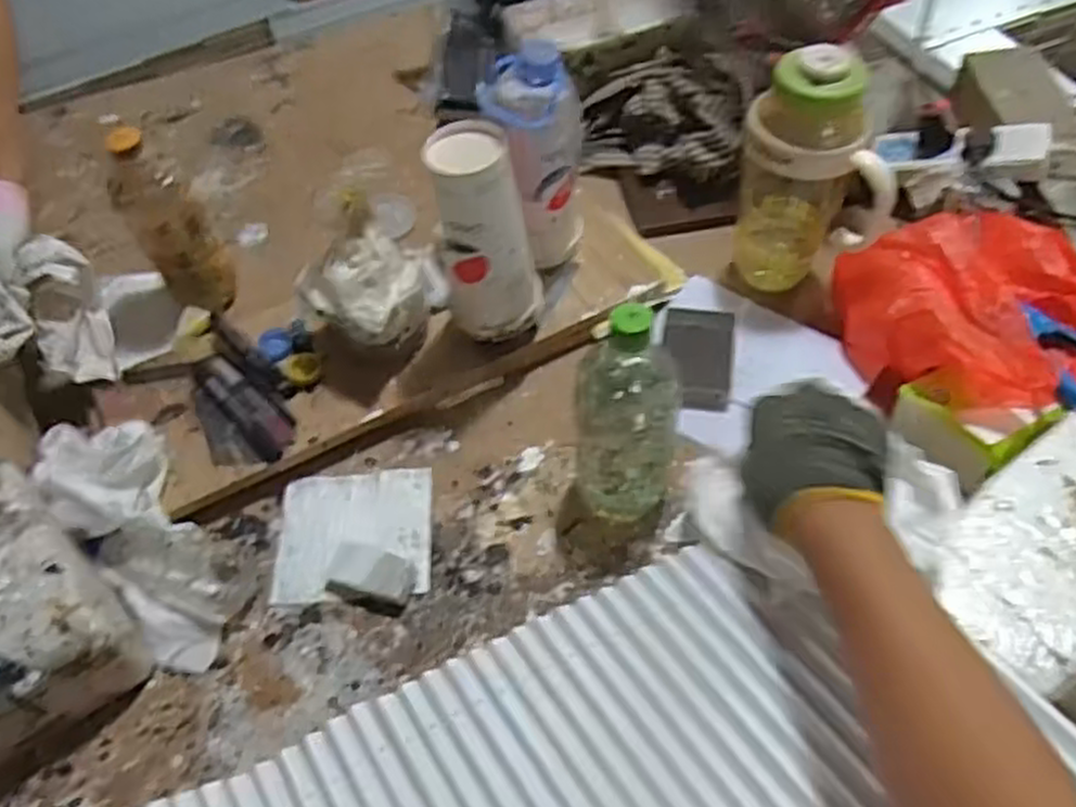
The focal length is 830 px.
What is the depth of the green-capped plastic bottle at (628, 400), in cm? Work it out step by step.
Edges: (627, 301), (627, 523)
True size ≈ 17.1 cm
Apparent size = 523 - 301 = 222 px
Depth = focal length * true size / apparent size = 830 * 17.1 / 222 = 63.9 cm
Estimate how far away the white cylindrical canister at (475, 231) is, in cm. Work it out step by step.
Edges: (454, 122), (507, 339)
True size ≈ 18.8 cm
Apparent size = sqrt((507 - 454)^2 + (339 - 122)^2) = 223 px
Depth = focal length * true size / apparent size = 830 * 18.8 / 223 = 70.0 cm
